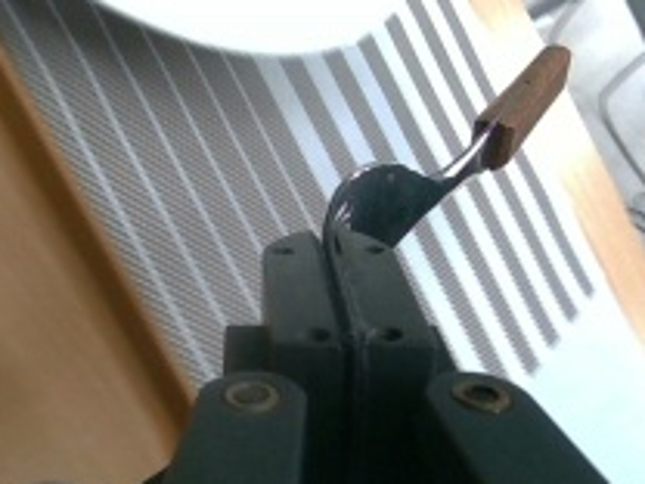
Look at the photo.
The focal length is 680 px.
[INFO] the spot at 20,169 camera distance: 0.16 m.
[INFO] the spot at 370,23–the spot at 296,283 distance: 0.14 m.
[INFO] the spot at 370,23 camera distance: 0.22 m.
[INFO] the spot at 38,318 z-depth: 0.16 m.
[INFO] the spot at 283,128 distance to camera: 0.23 m.
